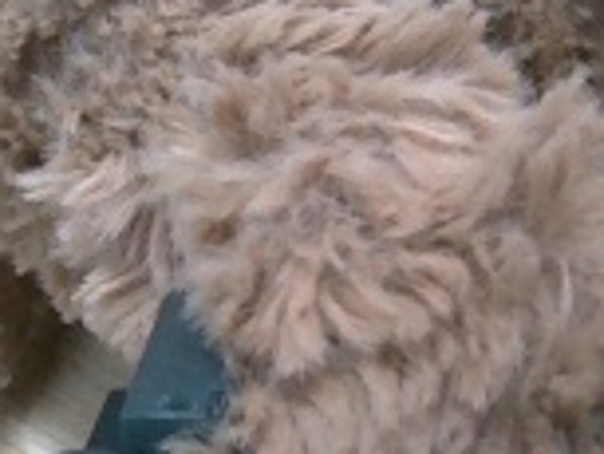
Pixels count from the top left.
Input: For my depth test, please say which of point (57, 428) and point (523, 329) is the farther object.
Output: Farther: point (57, 428)
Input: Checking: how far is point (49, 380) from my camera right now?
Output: Maybe 7.7 inches.
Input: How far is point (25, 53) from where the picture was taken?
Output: It's about 4.1 inches away.
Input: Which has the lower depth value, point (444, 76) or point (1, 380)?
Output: The closer one is point (444, 76).
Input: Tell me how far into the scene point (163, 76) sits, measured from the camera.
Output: 3.7 inches, roughly.
